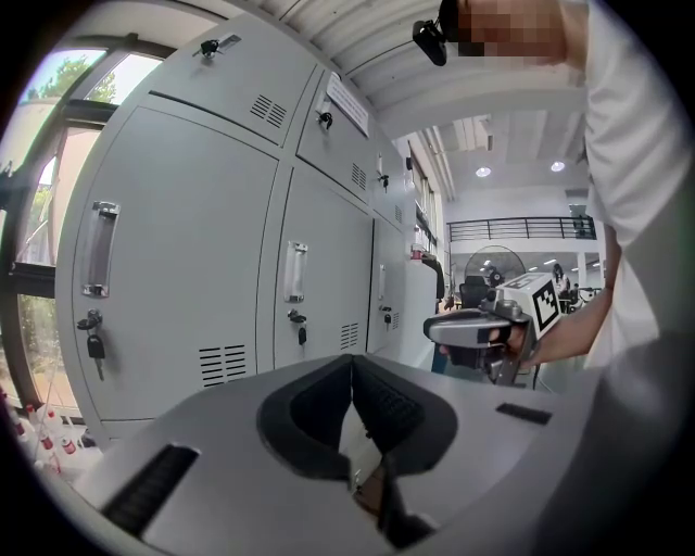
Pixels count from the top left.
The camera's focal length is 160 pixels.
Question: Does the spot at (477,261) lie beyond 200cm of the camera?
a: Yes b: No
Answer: a: Yes

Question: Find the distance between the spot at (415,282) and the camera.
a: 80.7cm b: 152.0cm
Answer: a: 80.7cm

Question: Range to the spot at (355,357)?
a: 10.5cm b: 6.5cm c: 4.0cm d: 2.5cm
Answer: a: 10.5cm

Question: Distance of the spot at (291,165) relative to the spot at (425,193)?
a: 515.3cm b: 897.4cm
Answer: a: 515.3cm

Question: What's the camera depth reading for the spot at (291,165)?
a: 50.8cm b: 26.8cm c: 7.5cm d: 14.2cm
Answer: b: 26.8cm

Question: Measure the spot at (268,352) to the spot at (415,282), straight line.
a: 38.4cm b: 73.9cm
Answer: b: 73.9cm

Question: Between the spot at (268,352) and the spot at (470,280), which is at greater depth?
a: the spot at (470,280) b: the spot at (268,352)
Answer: a: the spot at (470,280)

